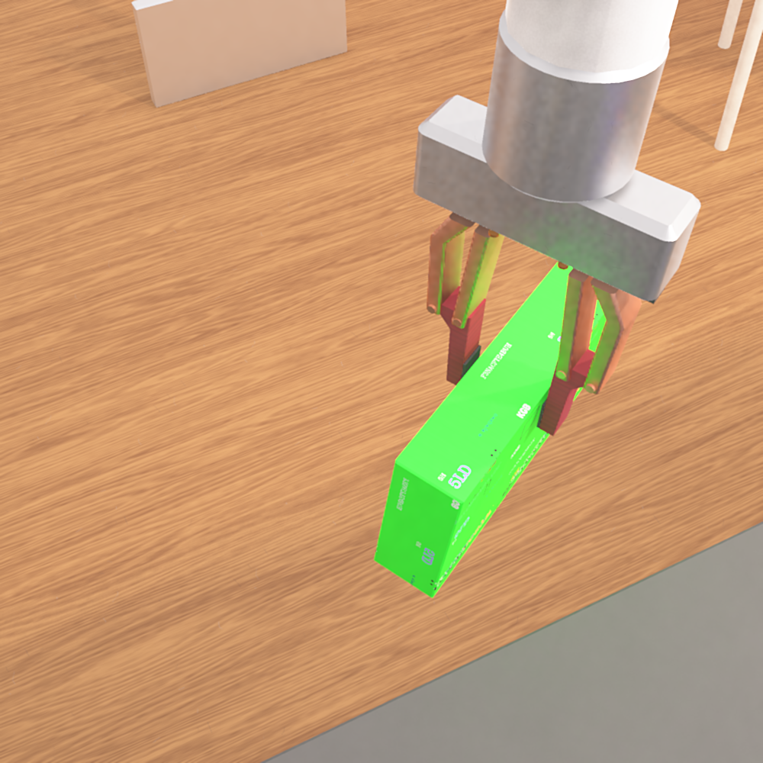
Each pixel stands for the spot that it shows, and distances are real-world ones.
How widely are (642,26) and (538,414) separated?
0.227 meters

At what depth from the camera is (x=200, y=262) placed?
6.931 ft

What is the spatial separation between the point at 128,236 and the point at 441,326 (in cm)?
66.0

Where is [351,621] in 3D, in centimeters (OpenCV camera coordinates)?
(-4.5, 35.8, 162.8)

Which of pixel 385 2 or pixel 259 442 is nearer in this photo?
pixel 259 442

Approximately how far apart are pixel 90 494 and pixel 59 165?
2.807 feet

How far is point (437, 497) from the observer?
1.627ft

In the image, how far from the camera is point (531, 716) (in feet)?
1.869

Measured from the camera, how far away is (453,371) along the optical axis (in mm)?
561

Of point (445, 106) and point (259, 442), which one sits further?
point (259, 442)

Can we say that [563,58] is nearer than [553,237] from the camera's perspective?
Yes

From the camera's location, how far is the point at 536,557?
1693mm

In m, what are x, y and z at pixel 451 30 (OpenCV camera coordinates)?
(0.167, -0.837, 2.602)

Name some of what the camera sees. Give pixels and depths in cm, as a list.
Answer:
- box [474, 444]: 50.8 cm

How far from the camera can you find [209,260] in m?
2.116

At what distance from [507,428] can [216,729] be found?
3.769 ft

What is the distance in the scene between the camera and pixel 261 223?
7.160ft

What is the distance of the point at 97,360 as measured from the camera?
1957mm
